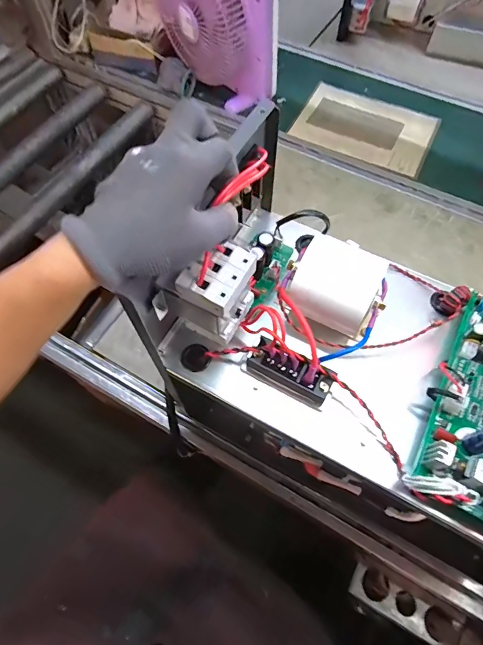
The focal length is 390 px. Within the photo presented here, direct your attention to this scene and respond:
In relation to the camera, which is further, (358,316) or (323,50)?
(323,50)

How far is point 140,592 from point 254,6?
98.0 cm

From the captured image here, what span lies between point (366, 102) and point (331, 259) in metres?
0.83

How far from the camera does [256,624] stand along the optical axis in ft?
1.60

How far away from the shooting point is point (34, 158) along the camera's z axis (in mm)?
915

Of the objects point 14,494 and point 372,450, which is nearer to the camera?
point 372,450

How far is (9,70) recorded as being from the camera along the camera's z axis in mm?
1026

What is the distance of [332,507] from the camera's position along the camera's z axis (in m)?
0.55

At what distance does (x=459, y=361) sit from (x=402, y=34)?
1.17m

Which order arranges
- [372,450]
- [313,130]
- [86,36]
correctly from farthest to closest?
1. [86,36]
2. [313,130]
3. [372,450]

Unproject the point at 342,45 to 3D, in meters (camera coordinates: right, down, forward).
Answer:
(0.286, -0.782, 1.103)

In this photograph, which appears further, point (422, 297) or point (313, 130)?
point (313, 130)

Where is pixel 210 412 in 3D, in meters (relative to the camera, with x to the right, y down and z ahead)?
(-0.045, 0.130, 0.567)

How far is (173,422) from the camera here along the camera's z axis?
56.1cm

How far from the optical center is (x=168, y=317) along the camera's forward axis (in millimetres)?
381

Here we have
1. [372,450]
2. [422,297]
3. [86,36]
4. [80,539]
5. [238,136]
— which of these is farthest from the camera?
[86,36]

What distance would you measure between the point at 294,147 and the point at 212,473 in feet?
2.69

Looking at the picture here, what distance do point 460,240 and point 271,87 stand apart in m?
0.54

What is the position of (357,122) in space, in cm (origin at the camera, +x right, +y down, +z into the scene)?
(27.6, -47.7, 93.3)

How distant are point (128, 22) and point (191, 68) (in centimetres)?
29.4

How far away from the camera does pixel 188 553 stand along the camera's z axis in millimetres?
561

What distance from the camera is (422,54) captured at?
108.5 cm

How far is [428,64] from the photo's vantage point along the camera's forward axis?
1.07 metres
